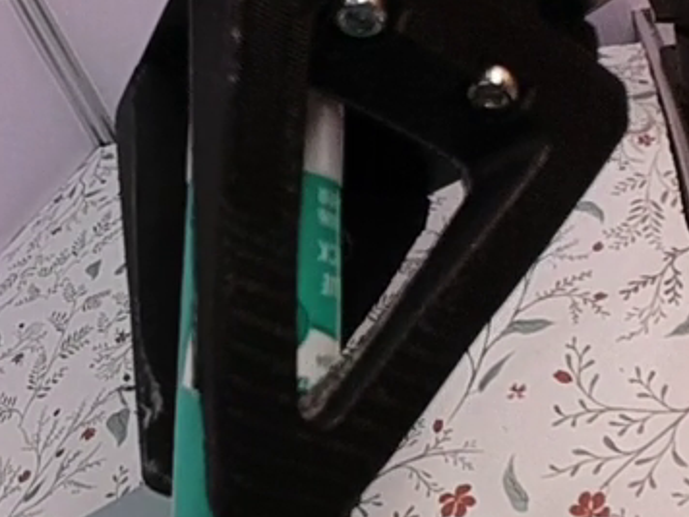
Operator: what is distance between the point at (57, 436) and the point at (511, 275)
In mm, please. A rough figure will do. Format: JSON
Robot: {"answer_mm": 422}
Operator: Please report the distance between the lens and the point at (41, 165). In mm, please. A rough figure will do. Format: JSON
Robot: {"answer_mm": 813}
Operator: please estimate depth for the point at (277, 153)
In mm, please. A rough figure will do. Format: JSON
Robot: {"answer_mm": 71}
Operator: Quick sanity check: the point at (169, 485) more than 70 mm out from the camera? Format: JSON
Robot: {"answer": true}
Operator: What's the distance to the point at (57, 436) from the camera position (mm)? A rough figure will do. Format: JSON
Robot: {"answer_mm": 423}
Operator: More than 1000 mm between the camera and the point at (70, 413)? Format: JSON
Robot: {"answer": false}
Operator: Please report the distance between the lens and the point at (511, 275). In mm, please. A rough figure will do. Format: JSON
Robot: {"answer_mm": 86}
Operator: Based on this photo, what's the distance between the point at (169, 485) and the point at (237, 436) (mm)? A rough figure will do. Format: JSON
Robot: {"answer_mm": 36}
